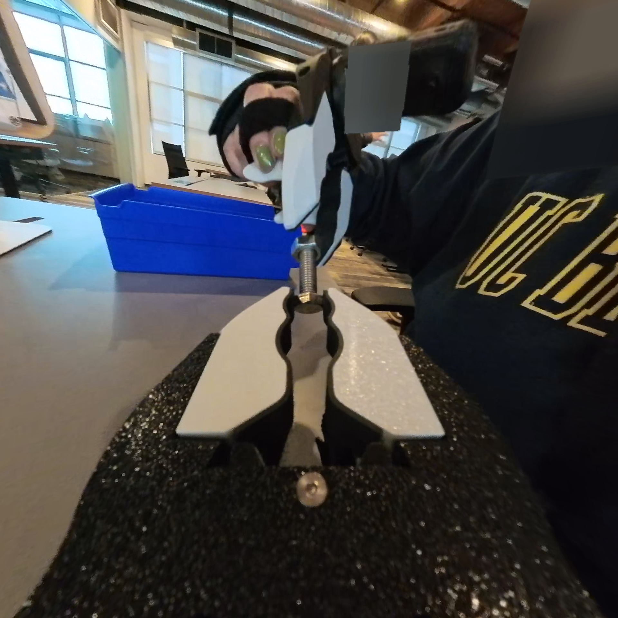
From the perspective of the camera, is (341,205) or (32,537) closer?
(32,537)

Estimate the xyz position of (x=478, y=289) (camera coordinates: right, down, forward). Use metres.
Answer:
(0.137, -0.015, 0.209)

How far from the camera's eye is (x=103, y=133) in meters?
4.764

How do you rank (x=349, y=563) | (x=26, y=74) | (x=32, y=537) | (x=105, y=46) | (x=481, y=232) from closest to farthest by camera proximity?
(x=349, y=563)
(x=32, y=537)
(x=481, y=232)
(x=26, y=74)
(x=105, y=46)

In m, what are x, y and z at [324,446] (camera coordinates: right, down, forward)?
(0.011, 0.100, 0.189)

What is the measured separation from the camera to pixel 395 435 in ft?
0.207

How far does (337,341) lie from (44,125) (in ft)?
2.102

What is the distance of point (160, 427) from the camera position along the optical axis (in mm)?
64

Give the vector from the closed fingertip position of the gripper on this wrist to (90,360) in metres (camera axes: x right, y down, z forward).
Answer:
(-0.184, 0.053, 0.075)

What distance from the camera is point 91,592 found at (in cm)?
3.8

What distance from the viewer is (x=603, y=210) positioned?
159mm

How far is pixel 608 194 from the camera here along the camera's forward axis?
0.530 feet

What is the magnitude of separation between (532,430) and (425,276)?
0.177 m

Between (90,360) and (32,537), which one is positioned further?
(90,360)

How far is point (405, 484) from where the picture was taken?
0.051m

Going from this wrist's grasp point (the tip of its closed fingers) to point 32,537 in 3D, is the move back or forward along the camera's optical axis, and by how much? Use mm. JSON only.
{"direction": "back", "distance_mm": 25}

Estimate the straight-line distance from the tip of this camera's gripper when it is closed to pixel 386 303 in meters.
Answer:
0.382

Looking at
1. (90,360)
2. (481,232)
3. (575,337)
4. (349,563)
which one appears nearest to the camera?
(349,563)

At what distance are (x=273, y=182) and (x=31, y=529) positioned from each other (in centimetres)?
21.6

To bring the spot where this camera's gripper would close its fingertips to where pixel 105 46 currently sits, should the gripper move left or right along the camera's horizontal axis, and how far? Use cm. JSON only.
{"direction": "left", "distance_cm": 344.9}

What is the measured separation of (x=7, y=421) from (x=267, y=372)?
0.202m

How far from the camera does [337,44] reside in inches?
152.10

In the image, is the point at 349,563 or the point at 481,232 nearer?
the point at 349,563

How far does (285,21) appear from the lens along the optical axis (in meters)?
3.712

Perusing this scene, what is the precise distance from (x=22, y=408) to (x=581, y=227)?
1.247ft

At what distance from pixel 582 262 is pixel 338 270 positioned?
2948mm

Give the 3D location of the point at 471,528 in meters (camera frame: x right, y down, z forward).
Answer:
(0.028, 0.038, 0.045)
